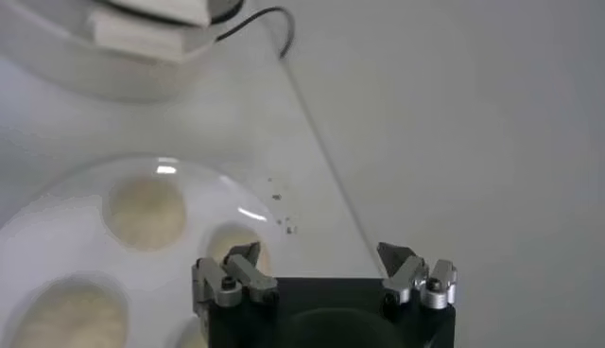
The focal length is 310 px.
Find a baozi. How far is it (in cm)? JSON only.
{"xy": [143, 210], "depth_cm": 35.0}
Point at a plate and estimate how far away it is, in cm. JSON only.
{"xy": [56, 227], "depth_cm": 29.0}
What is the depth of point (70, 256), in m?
0.29
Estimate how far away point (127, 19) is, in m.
0.29
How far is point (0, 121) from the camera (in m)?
0.32
